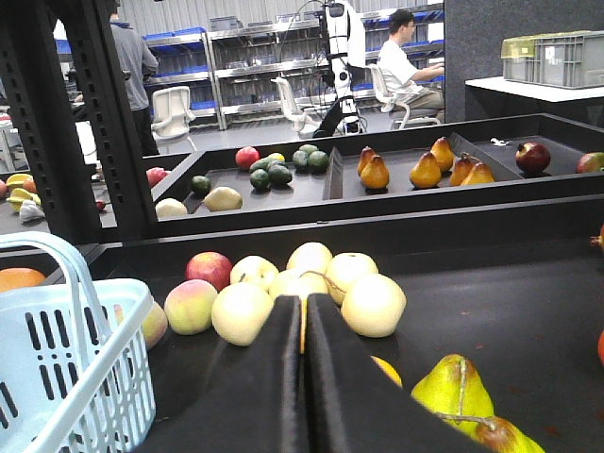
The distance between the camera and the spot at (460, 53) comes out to 115.1 inches.
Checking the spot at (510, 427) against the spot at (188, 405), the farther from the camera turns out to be the spot at (188, 405).
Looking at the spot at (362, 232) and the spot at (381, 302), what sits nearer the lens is the spot at (381, 302).
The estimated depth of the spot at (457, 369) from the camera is 16.3 inches.
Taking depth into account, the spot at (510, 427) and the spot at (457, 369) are 2.9 inches apart.
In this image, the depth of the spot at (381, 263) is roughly 32.1 inches.
